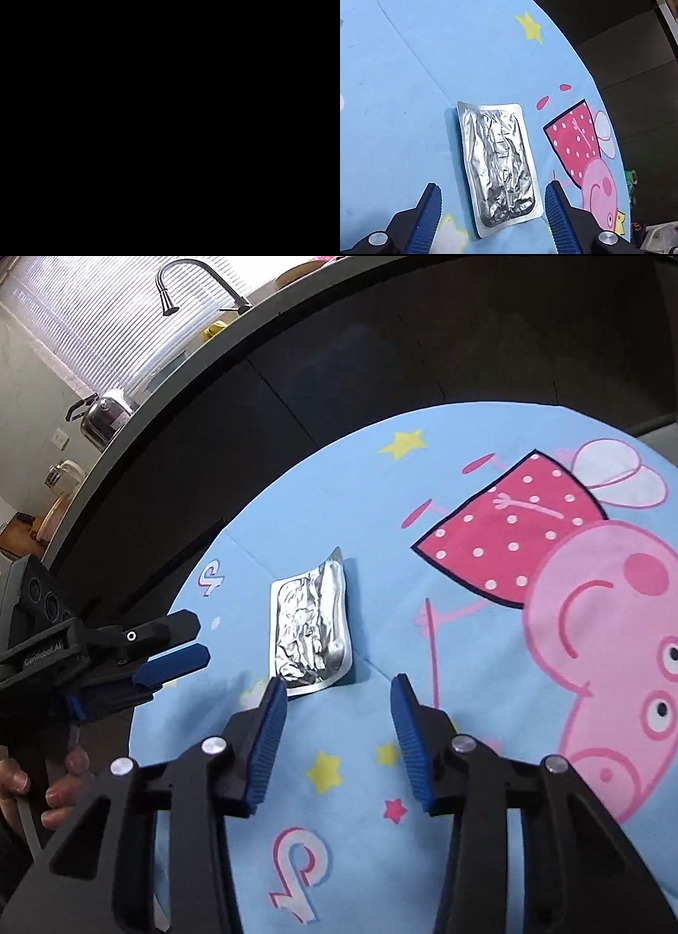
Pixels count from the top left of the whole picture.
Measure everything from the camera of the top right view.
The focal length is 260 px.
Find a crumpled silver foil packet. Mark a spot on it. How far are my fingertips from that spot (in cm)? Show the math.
Where the fingertips would meet: at (495, 195), depth ≈ 13.1 cm
Crumpled silver foil packet: at (500, 166), depth ≈ 18.9 cm
Forward = object depth - fingertip depth = 18.9 - 13.1 = 5.8 cm
Right of the fingertips ≈ 0.3 cm
Down from the fingertips ≈ -0.6 cm
Distance = sqrt(forward^2 + right^2 + down^2) = sqrt(5.8^2 + 0.3^2 + (-0.6)^2) = 5.8 cm
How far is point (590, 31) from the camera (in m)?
1.352
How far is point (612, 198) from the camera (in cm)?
33.8
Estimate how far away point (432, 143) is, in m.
0.170
